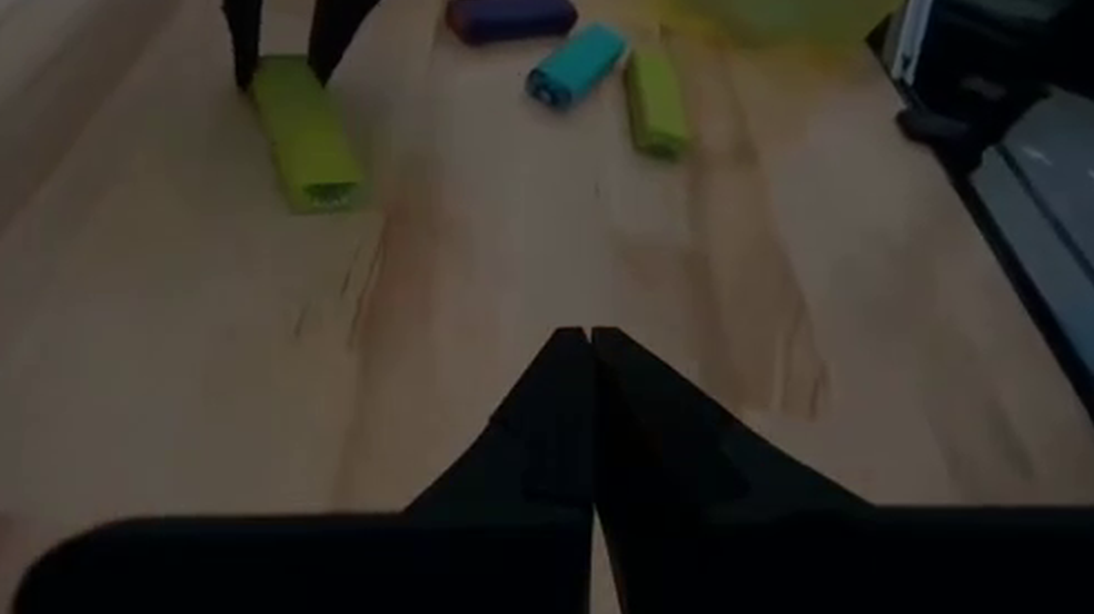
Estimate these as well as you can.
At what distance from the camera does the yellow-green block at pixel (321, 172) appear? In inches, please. Somewhere near 10.3 in.
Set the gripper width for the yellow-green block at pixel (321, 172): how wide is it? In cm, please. About 2.6 cm, judging by the image.
